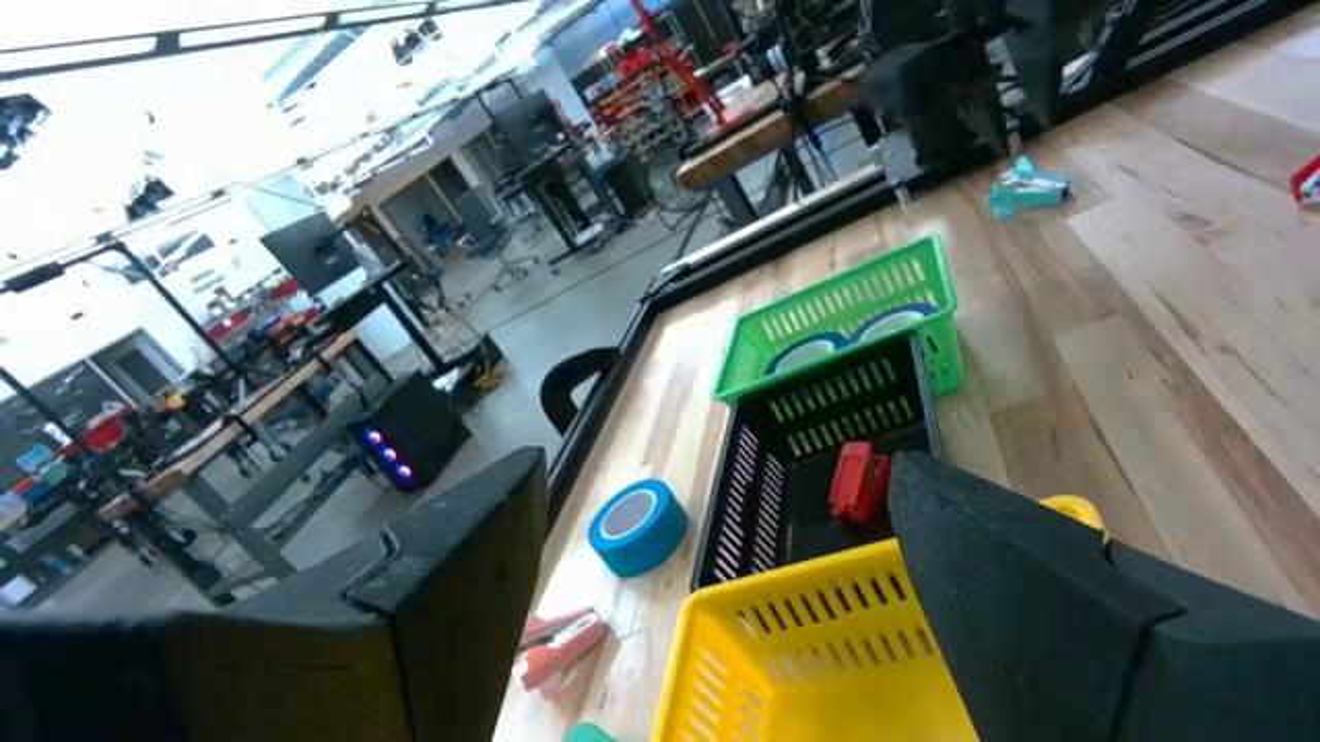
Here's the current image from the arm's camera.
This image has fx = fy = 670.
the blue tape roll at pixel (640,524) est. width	5.8 cm
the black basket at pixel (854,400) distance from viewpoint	38.4 cm
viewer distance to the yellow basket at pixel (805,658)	27.3 cm
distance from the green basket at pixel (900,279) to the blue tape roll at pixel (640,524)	23.9 cm
